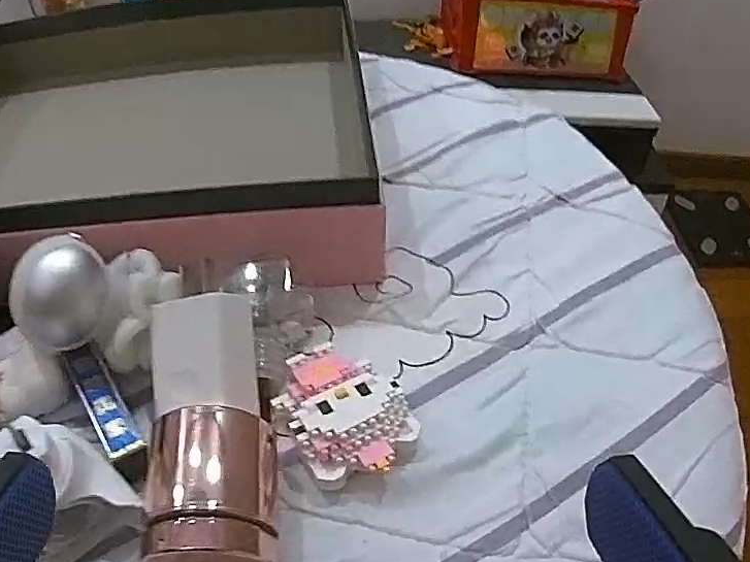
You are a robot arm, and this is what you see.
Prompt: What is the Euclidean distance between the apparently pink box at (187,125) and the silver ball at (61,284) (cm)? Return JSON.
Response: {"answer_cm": 18.4}

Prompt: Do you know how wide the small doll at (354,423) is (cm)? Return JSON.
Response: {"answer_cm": 4.2}

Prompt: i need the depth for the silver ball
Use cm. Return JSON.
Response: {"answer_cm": 23.9}

